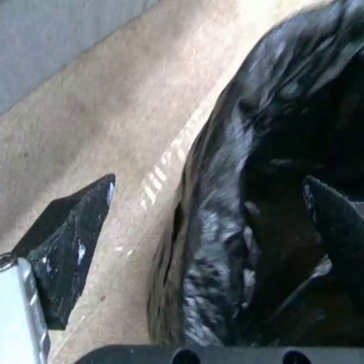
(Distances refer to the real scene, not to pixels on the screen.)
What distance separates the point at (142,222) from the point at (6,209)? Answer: 0.172 m.
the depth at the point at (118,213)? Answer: 0.346 m.
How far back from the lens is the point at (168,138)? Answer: 0.390 m.
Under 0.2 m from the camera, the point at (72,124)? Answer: No.
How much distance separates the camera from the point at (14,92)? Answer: 0.332 m.
